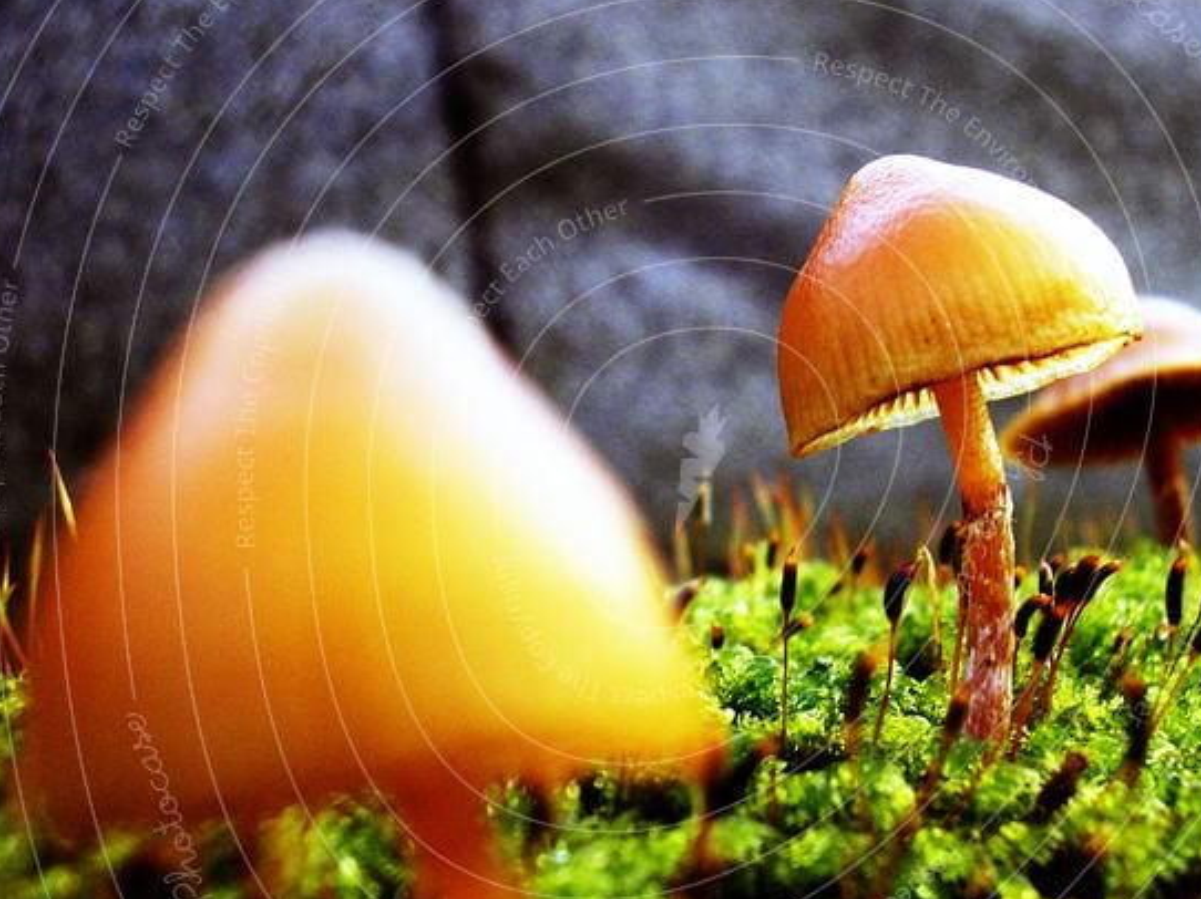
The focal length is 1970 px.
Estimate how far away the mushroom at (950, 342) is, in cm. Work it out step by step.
Endpoints: (1123, 256), (964, 731)
True span ≈ 2.6 cm
Apparent span = √((1123 − 964)² + (731 − 256)²) = 501 px
Depth = focal length × true span / apparent span = 1970 × 2.6 / 501 = 10.2 cm
